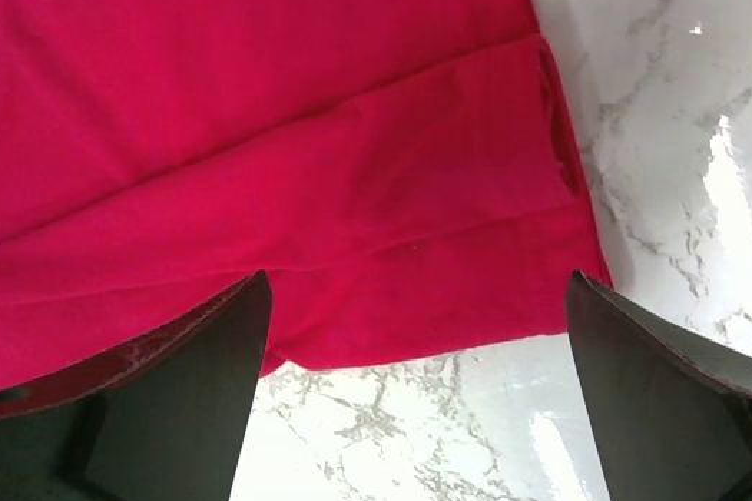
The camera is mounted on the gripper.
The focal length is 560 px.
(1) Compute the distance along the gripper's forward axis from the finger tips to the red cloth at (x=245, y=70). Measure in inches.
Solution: 3.3 inches
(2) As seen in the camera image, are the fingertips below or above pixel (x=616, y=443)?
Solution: above
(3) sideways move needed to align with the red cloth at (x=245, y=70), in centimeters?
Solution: left 6.0 centimeters
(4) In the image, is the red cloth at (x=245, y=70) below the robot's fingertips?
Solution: no
